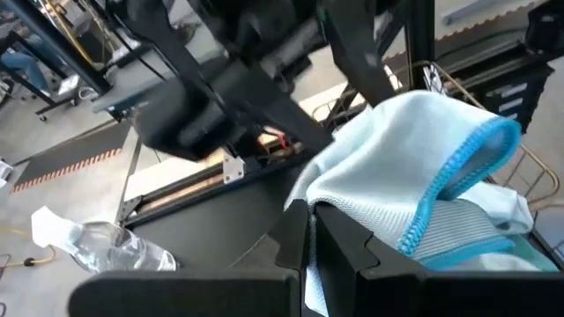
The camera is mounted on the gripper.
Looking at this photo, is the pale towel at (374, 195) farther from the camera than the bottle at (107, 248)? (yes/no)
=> No
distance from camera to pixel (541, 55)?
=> 515 mm
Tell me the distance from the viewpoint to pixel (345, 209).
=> 105 mm
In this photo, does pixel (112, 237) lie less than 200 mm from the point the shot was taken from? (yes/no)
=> No
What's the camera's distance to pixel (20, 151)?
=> 3414 mm
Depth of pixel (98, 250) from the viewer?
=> 448 mm
